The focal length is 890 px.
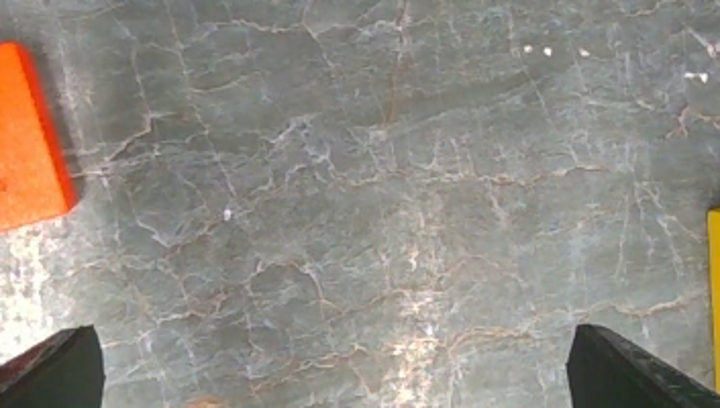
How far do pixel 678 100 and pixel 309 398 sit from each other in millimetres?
168

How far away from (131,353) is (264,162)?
7.6cm

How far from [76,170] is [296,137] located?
0.071 meters

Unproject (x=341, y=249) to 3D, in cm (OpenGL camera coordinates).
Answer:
(-0.6, -1.6, -29.8)

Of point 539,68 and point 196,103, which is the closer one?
point 196,103

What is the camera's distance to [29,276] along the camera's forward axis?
0.277 meters

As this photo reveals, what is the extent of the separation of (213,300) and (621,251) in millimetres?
147

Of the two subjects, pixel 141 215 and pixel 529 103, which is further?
pixel 529 103

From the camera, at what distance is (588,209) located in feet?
1.037

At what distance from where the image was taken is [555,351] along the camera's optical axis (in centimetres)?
31.9

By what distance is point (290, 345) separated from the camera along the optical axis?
0.298 metres

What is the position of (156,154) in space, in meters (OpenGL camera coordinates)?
(-0.065, 0.016, -0.281)

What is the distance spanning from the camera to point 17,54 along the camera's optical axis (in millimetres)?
246

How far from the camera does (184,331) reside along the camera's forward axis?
28.9 centimetres

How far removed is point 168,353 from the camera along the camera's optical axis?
0.947ft

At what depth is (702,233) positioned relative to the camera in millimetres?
327

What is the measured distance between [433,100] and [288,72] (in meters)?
0.050

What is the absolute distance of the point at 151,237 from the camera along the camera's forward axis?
28.4 cm

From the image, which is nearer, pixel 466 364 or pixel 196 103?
pixel 196 103

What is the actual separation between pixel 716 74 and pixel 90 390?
261mm

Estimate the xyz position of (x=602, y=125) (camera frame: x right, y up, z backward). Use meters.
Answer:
(0.085, 0.027, -0.314)
